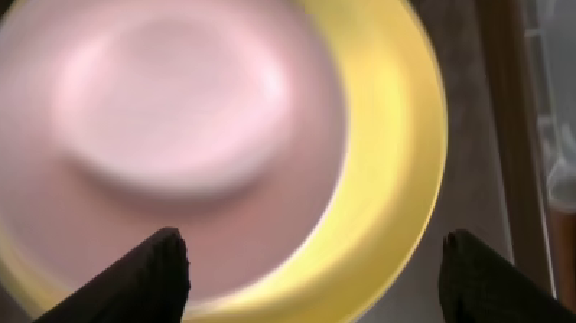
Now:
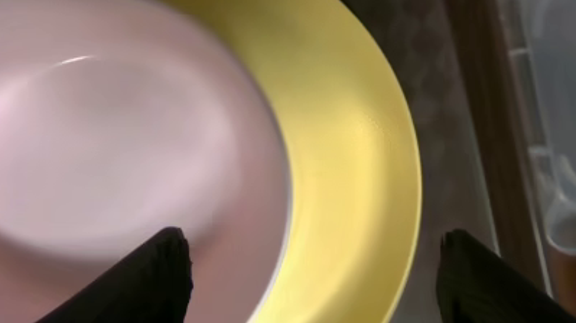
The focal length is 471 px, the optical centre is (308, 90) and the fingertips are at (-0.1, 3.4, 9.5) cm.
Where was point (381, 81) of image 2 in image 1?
[414, 49]
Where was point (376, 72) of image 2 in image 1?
[412, 41]
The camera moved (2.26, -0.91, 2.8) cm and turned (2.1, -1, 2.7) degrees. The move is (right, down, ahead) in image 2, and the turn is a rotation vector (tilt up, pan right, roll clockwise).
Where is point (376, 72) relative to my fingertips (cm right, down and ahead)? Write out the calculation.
In image 1: (412, 41)
Lens distortion: small
Without the rotation = (412, 41) rotated by (-2.1, 1, -2.7) degrees = (418, 53)
Parallax in x = 418 - 376 = 42 px
Pixels from centre = 418 - 308 = 110 px
Depth = (focal length * move right - pixels from centre * move ahead) / parallax = (471 * 2.26 - 110 * 2.8) / 42 = (1064.46 - 308) / 42 = 756.46 / 42 = 18.0 cm
Right of the camera = (x - centre x) * depth / focal length = (376 - 308) * 18.0 / 471 = 2.6 cm
Down from the camera = (y - centre y) * depth / focal length = (72 - 90) * 18.0 / 471 = -0.7 cm
From the fingertips = (right, down, depth) - fingertips = (2.6, -0.7, 18.0) - (-0.1, 3.4, 9.5) = (2.7, -4.1, 8.5) cm
Is that point where the fingertips would close? no
